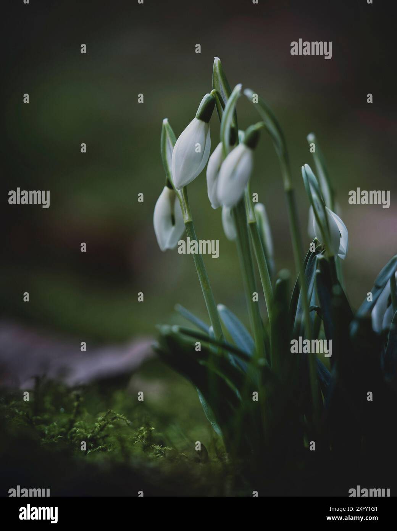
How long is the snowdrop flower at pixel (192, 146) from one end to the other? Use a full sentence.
Judging from the image, the snowdrop flower at pixel (192, 146) is about 0.028 m long.
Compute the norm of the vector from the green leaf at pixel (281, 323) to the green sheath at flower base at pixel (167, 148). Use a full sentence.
The vector from the green leaf at pixel (281, 323) to the green sheath at flower base at pixel (167, 148) has a length of 0.062 m.
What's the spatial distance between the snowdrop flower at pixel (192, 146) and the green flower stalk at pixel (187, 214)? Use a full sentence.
The real-world distance between the snowdrop flower at pixel (192, 146) and the green flower stalk at pixel (187, 214) is approximately 0.021 m.
